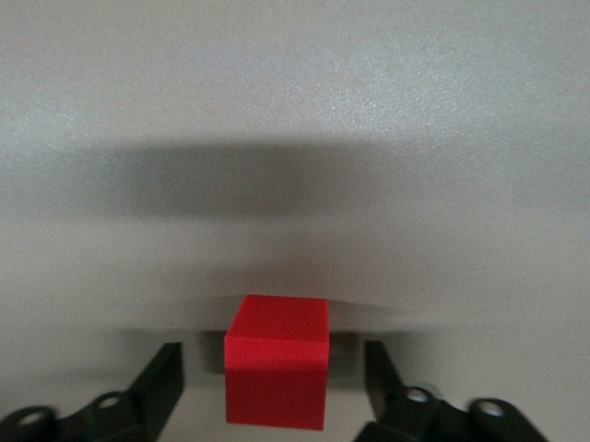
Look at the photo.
0.3m: is the red cube located at x=276, y=374 farther than that from the camera? Reply YES or NO.
Answer: NO.
Estimate how far the red cube located at x=276, y=374 lies from pixel x=206, y=297 in the physical scene. In m, please. No need to be exact.
Answer: Around 0.05m.
Quick one: depth of pixel x=84, y=272? In m, please. No need to be exact.
Answer: Around 0.15m.
